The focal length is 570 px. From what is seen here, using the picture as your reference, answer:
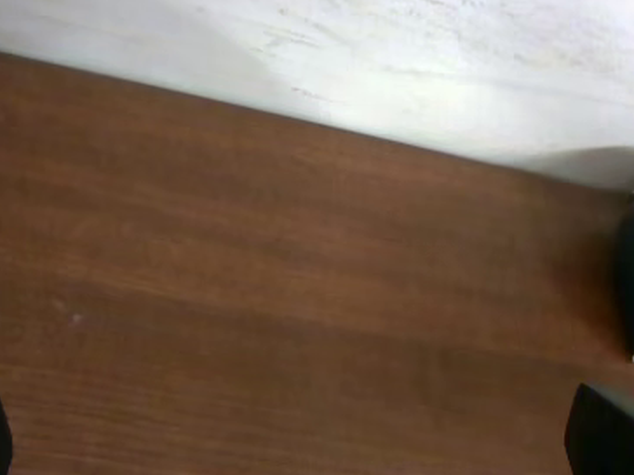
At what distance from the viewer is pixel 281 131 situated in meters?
0.413

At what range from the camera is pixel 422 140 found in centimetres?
44.0

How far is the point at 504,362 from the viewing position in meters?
0.391

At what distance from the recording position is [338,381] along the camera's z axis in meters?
0.353

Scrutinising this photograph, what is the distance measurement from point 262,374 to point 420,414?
103 mm

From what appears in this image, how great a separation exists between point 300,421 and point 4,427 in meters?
0.261

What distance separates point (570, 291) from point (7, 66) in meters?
0.432

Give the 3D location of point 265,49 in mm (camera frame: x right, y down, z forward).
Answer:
(-34, -123, 365)

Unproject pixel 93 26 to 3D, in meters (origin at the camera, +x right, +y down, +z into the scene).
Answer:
(-0.146, -0.137, 0.356)

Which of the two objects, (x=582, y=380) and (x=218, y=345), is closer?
(x=218, y=345)

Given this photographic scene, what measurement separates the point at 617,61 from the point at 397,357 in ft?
0.750

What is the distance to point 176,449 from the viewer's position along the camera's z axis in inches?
12.32

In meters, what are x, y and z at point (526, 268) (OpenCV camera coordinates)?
(0.155, 0.023, 0.426)

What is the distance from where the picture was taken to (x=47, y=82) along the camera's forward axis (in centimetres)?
37.6

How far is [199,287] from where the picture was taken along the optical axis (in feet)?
1.150

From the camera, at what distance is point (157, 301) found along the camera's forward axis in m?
0.340

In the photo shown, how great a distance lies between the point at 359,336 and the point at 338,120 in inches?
6.38

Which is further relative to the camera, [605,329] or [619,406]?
[605,329]

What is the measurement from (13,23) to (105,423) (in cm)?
26.2

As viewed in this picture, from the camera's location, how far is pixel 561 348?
40.8cm

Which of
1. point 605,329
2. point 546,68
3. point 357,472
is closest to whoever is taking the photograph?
point 357,472

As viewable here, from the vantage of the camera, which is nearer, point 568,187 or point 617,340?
point 617,340

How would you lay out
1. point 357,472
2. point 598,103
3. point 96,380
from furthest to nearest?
point 598,103 → point 357,472 → point 96,380
